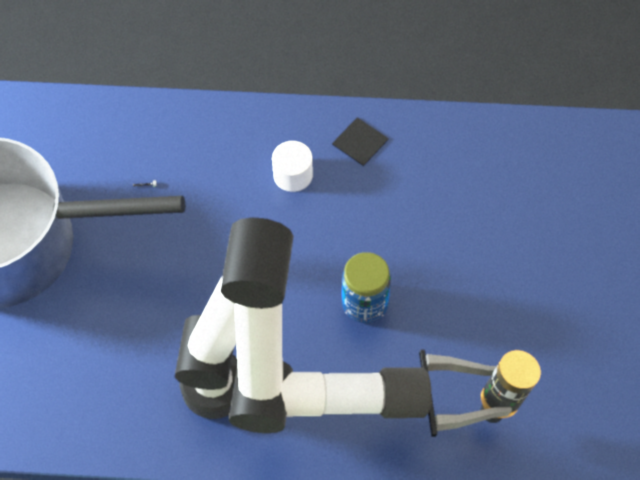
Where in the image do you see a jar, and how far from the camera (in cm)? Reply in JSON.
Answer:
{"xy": [366, 287], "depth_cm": 149.6}

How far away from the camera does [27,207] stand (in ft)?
5.449

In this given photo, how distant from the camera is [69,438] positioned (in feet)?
4.949

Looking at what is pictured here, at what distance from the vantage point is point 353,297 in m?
1.513

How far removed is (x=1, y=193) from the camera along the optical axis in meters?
1.672

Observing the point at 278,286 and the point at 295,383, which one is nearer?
the point at 278,286

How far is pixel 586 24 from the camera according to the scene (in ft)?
8.756

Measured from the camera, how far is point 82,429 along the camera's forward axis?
151.4 centimetres

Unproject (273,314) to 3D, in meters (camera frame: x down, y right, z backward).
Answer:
(0.077, -0.048, -1.229)

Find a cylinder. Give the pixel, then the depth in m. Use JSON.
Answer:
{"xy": [292, 166], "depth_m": 1.636}

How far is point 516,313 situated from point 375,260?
0.215 metres

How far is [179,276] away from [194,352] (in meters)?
0.243

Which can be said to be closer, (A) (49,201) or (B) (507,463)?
(B) (507,463)

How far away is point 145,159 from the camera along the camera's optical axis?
1.700 m

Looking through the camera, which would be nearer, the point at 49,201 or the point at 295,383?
the point at 295,383

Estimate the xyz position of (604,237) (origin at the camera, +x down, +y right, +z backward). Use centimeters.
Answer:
(-0.3, 39.0, -163.4)

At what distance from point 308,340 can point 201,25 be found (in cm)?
129.5

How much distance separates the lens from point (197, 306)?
159.2 centimetres

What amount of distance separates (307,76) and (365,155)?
0.951m
